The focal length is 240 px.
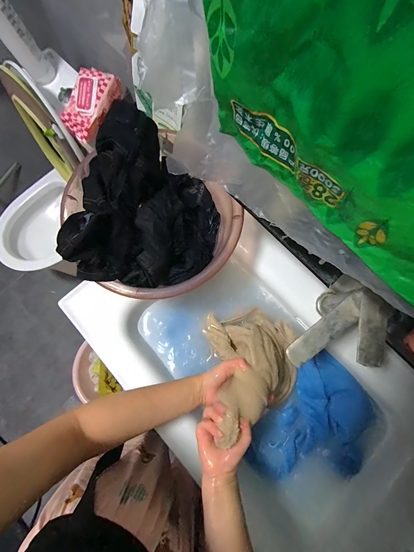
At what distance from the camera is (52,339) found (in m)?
1.344

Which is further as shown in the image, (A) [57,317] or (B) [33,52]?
(A) [57,317]

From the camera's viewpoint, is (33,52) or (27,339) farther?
(27,339)

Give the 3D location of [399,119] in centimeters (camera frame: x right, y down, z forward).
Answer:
(10.1, -8.2, 12.8)

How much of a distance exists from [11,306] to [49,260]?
2.087 ft

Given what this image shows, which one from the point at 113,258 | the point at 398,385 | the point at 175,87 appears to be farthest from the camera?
the point at 398,385

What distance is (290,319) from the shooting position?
1.874ft

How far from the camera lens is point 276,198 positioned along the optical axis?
0.273 m

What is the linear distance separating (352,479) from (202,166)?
658 mm

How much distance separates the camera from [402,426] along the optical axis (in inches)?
19.94

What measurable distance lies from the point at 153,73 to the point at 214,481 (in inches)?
20.98

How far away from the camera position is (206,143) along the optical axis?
30.0 cm

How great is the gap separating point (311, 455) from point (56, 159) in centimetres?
127.0

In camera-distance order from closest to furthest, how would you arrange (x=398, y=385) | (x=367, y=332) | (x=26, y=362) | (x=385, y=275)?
1. (x=385, y=275)
2. (x=367, y=332)
3. (x=398, y=385)
4. (x=26, y=362)

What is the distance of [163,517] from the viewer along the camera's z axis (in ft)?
1.377

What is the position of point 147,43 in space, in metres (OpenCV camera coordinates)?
(-0.054, -0.210, 0.222)

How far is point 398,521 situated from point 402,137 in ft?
2.225

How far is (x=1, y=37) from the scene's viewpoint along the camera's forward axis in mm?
660

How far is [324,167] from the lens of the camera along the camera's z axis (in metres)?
0.189

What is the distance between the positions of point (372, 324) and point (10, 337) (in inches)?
64.84

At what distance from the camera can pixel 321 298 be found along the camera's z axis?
536 millimetres

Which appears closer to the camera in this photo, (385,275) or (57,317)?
(385,275)

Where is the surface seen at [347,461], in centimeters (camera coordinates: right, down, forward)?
(29.1, 38.5, 50.9)
